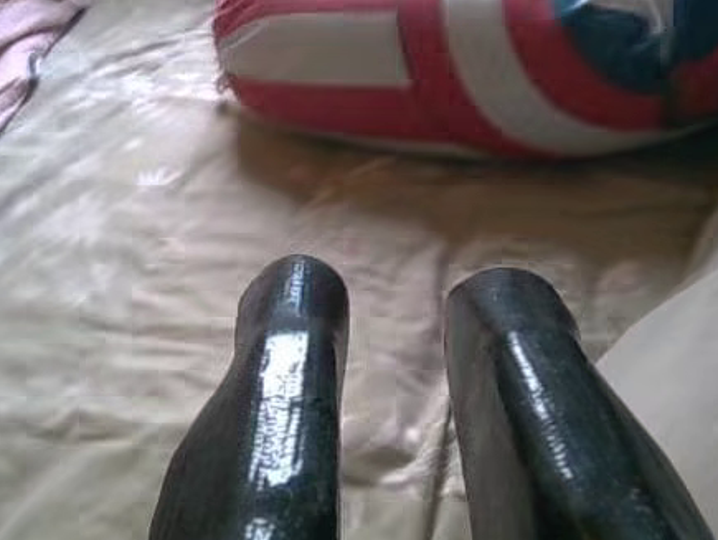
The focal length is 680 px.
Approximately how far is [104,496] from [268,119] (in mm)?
486

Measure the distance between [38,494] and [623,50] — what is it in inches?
24.72

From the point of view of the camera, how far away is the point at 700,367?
1.340 feet

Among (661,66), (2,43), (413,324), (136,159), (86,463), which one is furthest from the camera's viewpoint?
(2,43)

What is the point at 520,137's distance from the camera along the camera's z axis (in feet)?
2.30

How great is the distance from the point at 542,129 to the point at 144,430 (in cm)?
48.0

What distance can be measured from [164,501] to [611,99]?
67.7 centimetres

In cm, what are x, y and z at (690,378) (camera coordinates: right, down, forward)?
(20.0, 6.6, 40.2)

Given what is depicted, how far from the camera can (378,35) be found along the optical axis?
680mm

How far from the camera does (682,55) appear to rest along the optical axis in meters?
0.65

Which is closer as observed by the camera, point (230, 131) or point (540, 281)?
point (540, 281)

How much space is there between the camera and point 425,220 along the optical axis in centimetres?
69.1

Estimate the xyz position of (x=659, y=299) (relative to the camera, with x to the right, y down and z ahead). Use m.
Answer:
(0.269, 0.027, 0.596)

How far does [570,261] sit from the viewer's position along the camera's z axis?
0.64 m

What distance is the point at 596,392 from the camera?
2.75 inches

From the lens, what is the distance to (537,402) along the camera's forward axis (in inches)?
2.69

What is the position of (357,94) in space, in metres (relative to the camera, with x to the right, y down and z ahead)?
(-0.003, -0.188, 0.711)

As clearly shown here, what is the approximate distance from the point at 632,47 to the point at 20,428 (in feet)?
2.08

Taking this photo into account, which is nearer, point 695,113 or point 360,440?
point 360,440

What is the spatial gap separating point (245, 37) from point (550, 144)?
0.36m

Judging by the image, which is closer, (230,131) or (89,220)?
(89,220)

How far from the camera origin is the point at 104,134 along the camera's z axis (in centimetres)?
82.7

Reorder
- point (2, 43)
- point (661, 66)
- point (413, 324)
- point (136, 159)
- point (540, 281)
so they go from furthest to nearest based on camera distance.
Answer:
point (2, 43), point (136, 159), point (661, 66), point (413, 324), point (540, 281)
